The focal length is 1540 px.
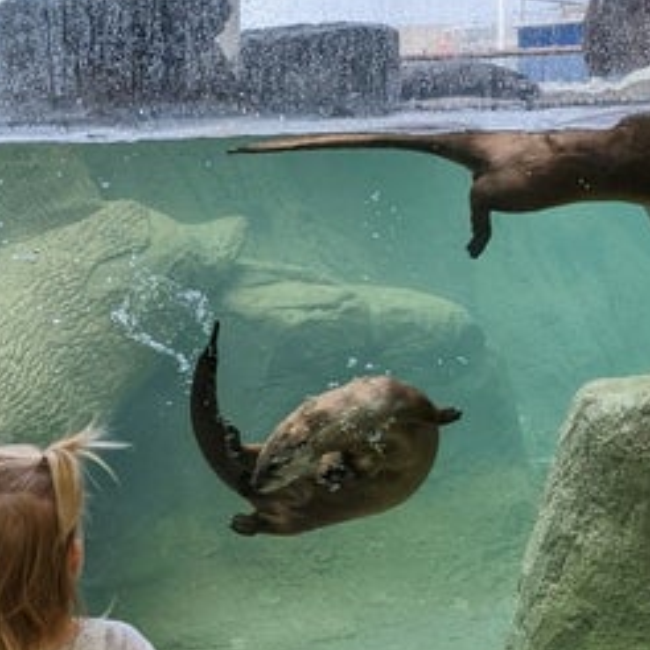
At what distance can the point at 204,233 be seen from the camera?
3106 millimetres

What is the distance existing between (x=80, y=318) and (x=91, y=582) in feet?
1.94

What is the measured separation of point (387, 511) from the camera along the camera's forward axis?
3.17 meters

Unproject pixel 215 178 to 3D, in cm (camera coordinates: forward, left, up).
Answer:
(304, 22, 29)

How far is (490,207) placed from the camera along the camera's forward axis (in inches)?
120

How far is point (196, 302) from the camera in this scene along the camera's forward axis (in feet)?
10.3

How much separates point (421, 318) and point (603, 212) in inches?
16.7

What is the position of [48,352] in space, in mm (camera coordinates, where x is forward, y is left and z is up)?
(3160, 573, -58)

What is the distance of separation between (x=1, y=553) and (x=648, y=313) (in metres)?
1.87

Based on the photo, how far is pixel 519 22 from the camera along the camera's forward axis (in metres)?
2.92

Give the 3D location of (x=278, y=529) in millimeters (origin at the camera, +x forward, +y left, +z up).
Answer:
(3168, 96, -423)

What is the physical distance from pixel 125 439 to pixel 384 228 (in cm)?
71

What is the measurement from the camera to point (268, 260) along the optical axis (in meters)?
3.14

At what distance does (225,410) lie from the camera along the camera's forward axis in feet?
10.2

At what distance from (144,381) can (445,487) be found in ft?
2.18

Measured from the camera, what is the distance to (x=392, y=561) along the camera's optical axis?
3.26m

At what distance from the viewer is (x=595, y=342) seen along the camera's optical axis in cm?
325

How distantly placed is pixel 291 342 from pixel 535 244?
21.2 inches
